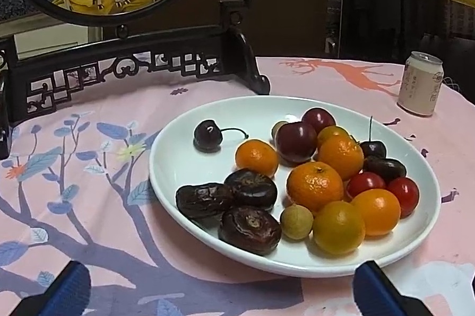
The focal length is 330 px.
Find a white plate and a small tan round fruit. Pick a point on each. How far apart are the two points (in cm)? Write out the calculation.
White plate: at (177, 165), depth ≈ 29.3 cm
Small tan round fruit: at (295, 219), depth ≈ 21.9 cm
Gap across the image ≈ 9.8 cm
Depth gap = 29.3 - 21.9 = 7.4 cm
Distance = sqrt(gap across the image^2 + depth gap^2) = sqrt(9.8^2 + 7.4^2) = 12.3 cm
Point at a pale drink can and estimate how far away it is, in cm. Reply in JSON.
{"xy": [425, 71], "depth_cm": 39.9}
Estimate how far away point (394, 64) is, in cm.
65.0
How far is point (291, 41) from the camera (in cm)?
113.1
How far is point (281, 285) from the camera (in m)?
0.21
